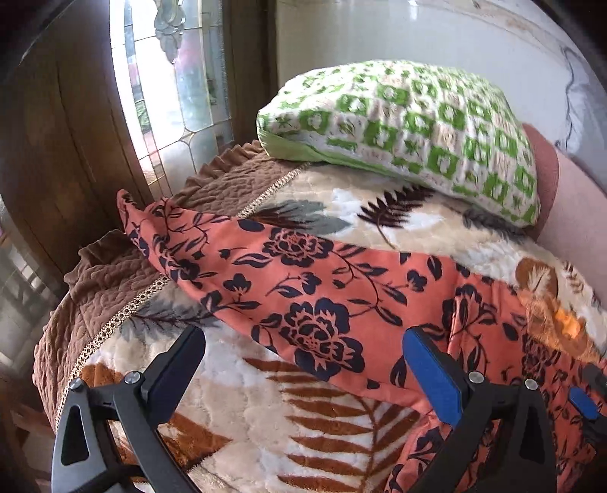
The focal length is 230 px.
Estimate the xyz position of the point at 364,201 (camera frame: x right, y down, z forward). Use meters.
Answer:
(0.086, -0.083, 0.307)

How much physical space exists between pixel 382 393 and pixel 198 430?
134mm

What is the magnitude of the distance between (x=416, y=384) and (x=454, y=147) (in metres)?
0.290

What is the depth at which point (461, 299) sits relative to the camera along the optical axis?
0.184m

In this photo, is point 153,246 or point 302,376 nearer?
point 302,376

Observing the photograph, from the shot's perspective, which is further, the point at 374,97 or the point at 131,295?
the point at 374,97

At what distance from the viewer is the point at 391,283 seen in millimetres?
206

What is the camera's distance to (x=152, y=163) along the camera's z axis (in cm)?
53.4

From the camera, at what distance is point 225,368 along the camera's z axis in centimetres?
16.0

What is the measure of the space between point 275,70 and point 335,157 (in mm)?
675

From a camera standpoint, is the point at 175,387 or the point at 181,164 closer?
the point at 175,387

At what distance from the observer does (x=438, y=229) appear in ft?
0.881

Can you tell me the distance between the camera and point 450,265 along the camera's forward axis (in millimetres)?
210

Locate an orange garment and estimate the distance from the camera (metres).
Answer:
(304, 303), 0.194 metres

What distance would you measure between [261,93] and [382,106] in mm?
648

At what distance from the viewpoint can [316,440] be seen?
0.125m

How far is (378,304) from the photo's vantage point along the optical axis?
0.188 meters

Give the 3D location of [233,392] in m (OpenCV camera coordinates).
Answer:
(-0.052, 0.098, 0.147)
